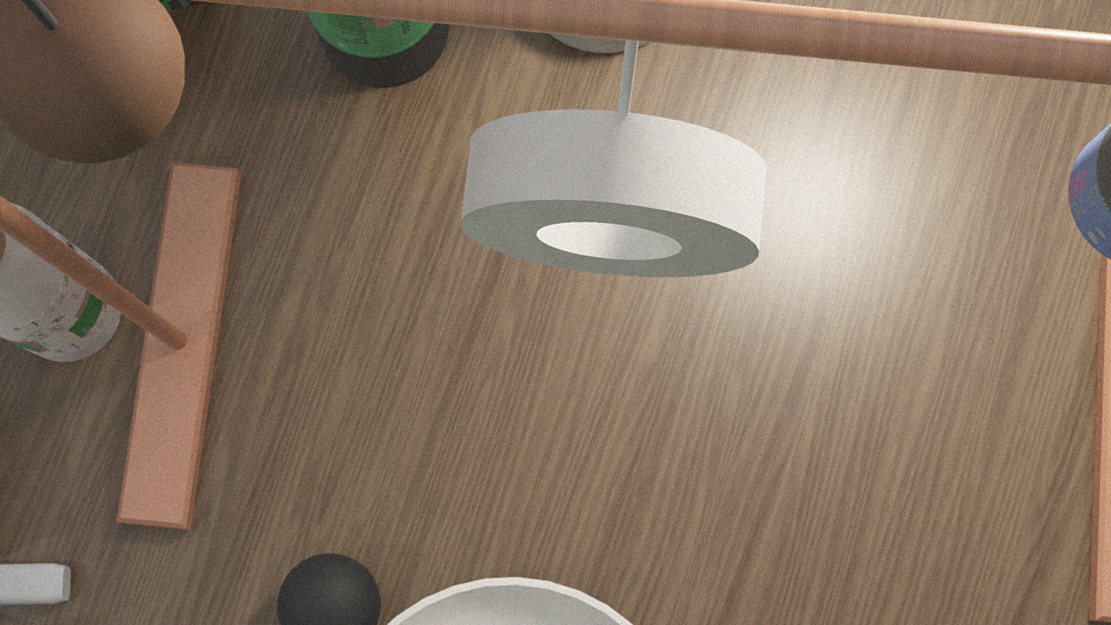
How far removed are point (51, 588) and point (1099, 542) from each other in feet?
1.45

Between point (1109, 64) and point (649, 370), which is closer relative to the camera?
point (1109, 64)

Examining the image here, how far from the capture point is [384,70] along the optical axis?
0.69 meters

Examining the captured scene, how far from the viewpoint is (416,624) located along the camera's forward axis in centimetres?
63.8

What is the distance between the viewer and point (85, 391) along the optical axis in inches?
26.85

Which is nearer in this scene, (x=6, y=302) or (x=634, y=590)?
(x=6, y=302)

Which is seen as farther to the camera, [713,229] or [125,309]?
[125,309]

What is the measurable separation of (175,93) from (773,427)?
414mm

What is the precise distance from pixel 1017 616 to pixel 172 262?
0.40m

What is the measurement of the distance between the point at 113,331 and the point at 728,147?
0.43m

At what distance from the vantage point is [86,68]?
0.30 m

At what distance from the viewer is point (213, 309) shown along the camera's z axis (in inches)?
26.66

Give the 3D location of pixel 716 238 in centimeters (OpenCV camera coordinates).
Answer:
(3.4, -1.6, 32.8)

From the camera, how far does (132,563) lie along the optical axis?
668mm

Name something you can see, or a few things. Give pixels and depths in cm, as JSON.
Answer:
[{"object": "ball", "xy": [89, 77], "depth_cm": 29.6}]

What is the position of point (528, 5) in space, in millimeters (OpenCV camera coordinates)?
(-4, -51, 259)

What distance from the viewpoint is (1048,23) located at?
0.71 m

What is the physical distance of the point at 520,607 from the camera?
64.5cm
